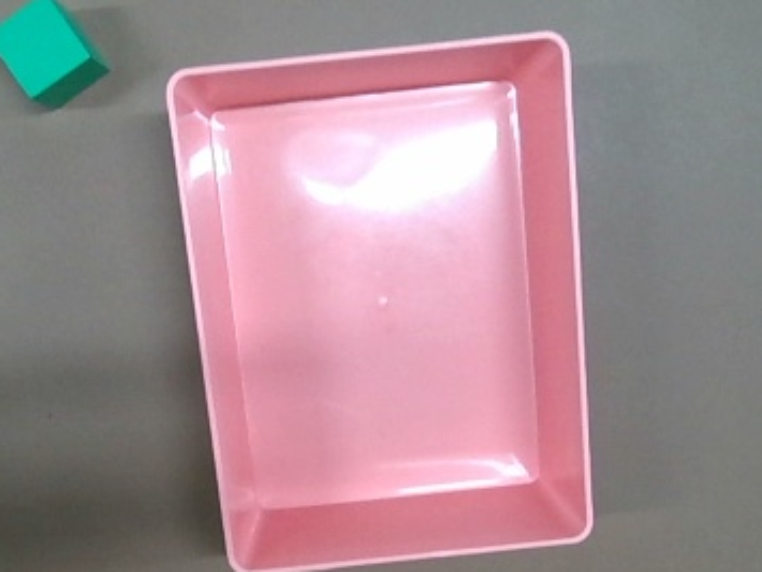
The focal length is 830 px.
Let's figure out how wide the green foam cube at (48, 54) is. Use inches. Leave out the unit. 2.1
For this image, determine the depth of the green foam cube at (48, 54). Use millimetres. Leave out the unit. 530
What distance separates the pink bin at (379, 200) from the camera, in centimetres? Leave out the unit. 59.8
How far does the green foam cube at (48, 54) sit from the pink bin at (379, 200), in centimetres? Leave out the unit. 24.0
